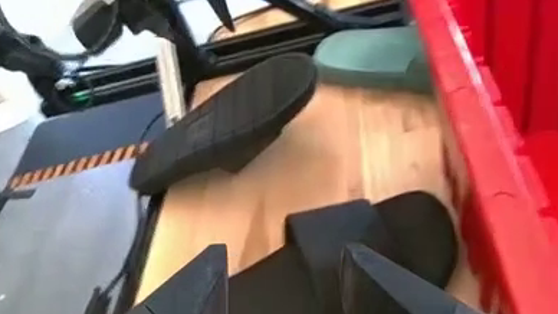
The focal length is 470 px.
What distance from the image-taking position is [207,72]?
2.389ft

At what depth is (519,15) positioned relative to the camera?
0.39 metres

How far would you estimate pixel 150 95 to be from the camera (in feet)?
2.46

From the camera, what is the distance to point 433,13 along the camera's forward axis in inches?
11.13

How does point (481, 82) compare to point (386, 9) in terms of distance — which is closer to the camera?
point (481, 82)

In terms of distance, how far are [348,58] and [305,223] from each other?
0.959 feet

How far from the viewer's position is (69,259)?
1.83m

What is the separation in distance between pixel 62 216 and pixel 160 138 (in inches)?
67.93

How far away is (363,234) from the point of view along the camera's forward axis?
1.181ft

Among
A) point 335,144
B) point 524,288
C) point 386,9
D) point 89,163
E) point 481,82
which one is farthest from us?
point 89,163

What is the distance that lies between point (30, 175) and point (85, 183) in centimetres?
42.1

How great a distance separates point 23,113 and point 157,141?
8.943 feet

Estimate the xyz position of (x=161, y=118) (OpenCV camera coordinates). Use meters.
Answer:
(-0.183, -0.058, 0.717)

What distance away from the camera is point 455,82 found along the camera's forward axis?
0.23 meters

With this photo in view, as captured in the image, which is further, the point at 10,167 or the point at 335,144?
the point at 10,167

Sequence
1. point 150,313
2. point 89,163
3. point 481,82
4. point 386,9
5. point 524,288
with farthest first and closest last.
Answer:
point 89,163 → point 386,9 → point 481,82 → point 524,288 → point 150,313

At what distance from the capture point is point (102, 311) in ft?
1.41

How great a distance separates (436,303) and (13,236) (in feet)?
7.68

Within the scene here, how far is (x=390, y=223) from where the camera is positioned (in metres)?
0.39

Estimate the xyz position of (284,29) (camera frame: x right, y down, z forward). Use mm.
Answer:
(6, -190, 718)

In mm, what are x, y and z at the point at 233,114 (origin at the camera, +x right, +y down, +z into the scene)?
(-51, -46, 518)

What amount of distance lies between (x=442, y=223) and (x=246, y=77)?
285mm

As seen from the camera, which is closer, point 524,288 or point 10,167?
point 524,288
